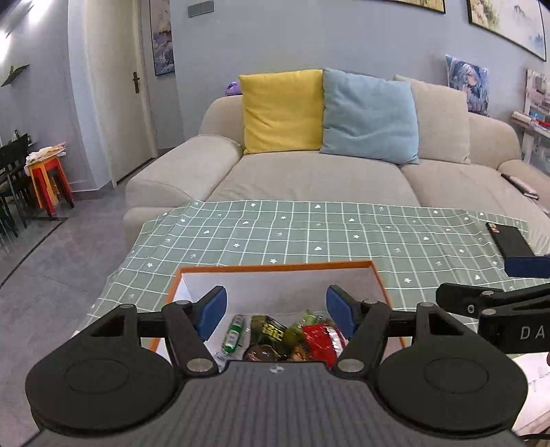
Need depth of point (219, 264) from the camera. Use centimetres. about 53.1 cm
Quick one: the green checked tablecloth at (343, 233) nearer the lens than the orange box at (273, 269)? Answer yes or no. no
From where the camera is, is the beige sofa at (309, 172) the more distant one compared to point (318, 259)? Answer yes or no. yes
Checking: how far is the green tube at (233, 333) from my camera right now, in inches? about 13.8 in
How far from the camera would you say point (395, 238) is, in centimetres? about 57.4 cm
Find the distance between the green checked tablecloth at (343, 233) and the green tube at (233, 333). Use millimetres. about 366 mm
